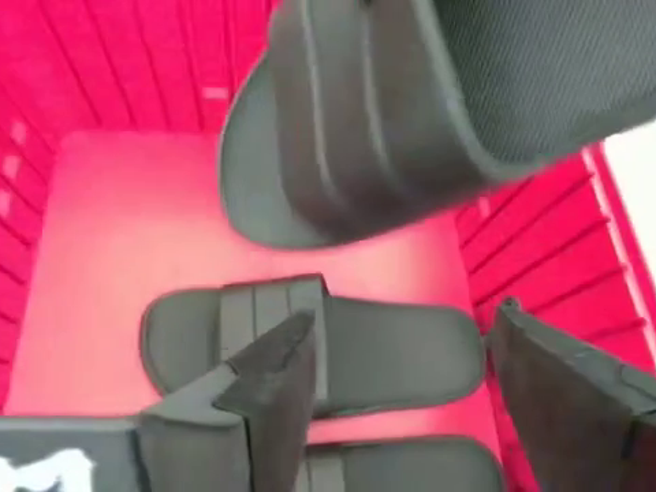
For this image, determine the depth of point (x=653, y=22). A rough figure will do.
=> about 13 centimeters
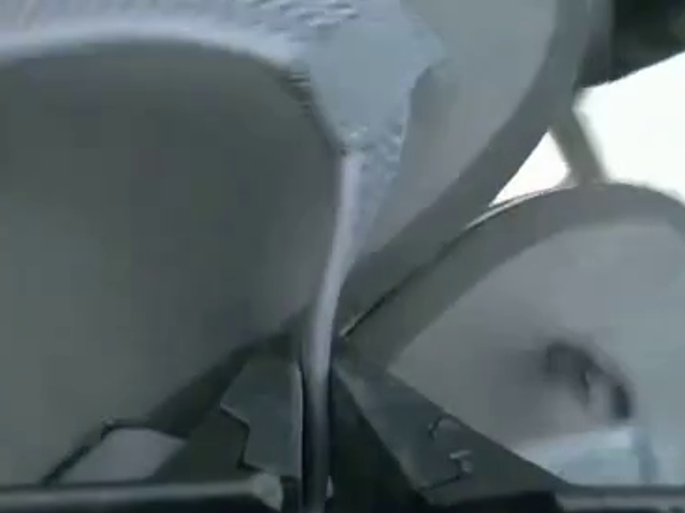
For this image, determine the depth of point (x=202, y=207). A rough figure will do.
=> about 13 centimeters
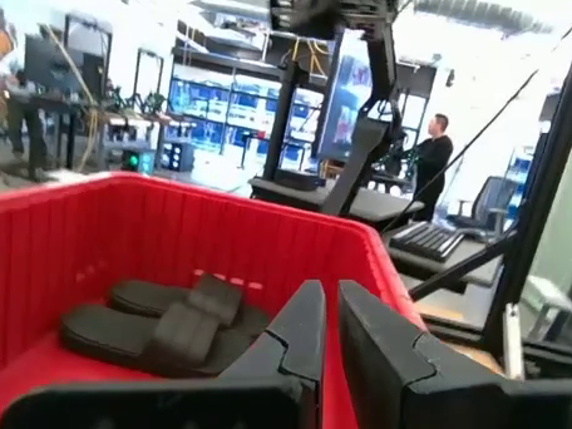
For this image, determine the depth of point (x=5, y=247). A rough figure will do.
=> about 44 centimeters
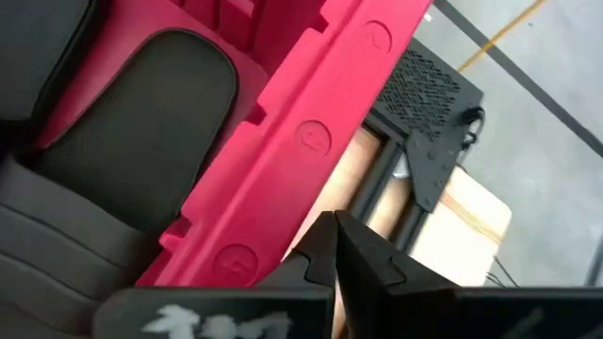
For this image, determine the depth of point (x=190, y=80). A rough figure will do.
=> about 22 centimeters
